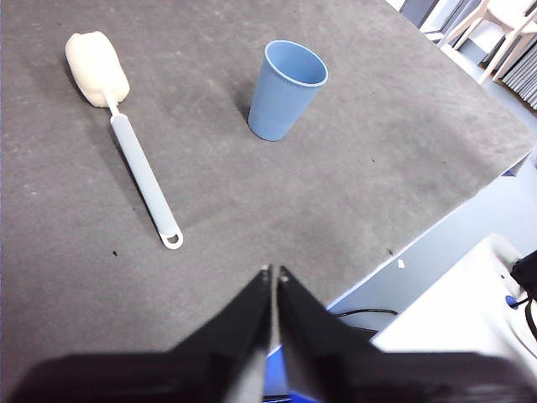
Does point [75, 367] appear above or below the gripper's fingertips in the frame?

Below

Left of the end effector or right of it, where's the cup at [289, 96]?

Right

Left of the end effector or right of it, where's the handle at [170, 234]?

Left

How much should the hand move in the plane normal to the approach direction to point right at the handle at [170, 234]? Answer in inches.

4.0 in to the left; 3.5 in down

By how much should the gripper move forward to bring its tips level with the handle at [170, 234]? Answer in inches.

~8.7 in

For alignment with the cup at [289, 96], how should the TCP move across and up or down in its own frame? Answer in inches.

0.7 in to the right; 1.2 in up

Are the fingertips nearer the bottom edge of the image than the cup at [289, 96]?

Yes

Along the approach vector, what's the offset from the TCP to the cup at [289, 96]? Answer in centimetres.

~34.6 cm

